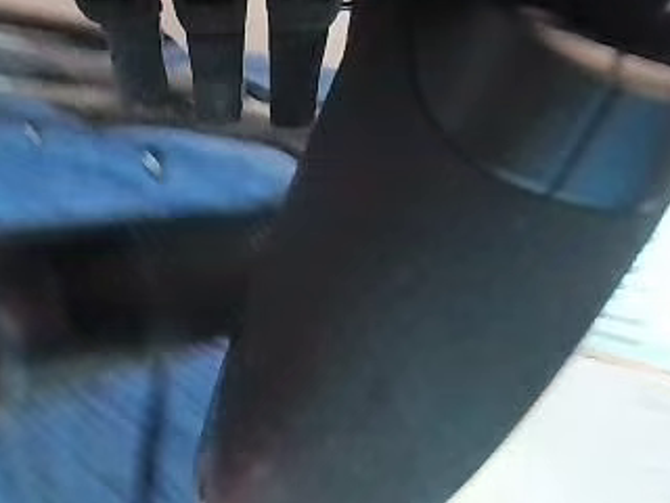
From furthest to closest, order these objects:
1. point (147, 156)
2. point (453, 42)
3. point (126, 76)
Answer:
1. point (147, 156)
2. point (126, 76)
3. point (453, 42)

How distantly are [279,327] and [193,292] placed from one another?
0.155 feet

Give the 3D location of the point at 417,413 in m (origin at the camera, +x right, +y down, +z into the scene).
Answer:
(0.008, 0.016, 0.066)

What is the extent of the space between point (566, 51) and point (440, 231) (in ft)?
0.053

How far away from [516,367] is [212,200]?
25.2 cm

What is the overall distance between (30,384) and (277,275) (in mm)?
50

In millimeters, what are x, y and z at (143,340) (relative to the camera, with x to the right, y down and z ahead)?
(-31, 14, 103)

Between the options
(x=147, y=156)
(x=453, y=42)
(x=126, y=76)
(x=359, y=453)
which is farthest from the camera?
(x=147, y=156)

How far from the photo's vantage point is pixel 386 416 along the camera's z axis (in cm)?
6.6

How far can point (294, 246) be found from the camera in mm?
62

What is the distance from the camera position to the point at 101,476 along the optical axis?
300 millimetres

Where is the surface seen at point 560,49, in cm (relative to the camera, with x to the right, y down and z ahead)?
(1.6, -1.4, 4.5)

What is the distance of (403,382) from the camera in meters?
0.063

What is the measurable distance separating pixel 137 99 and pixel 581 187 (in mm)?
96

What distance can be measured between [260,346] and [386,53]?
34 mm

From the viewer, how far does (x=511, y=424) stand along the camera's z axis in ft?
0.220

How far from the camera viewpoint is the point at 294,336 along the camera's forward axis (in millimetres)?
64

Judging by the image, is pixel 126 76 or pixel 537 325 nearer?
pixel 537 325

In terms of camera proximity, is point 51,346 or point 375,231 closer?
point 375,231

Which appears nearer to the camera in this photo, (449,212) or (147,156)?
(449,212)

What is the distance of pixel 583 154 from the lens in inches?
1.90

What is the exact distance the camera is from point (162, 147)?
32.5cm

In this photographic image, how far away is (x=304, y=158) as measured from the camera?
6.2 cm
